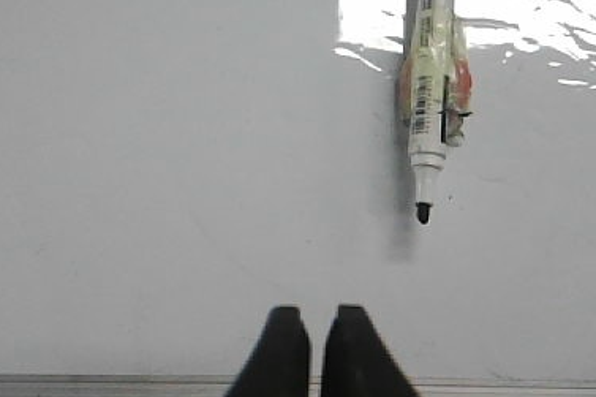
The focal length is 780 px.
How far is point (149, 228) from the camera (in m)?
0.305
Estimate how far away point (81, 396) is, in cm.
27.8
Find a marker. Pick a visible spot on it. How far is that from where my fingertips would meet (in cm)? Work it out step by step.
Where the fingertips would meet: pixel (316, 362), depth ≈ 11.6 cm
Marker: pixel (430, 54), depth ≈ 30.4 cm
Forward = object depth − fingertip depth = 30.4 − 11.6 = 18.8 cm
Right of the fingertips ≈ 4.4 cm
Down from the fingertips ≈ -6.7 cm
Straight-line distance = √(forward² + right² + down²) = √(18.8² + 4.4² + (-6.7)²) = 20.4 cm
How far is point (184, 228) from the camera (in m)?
0.306
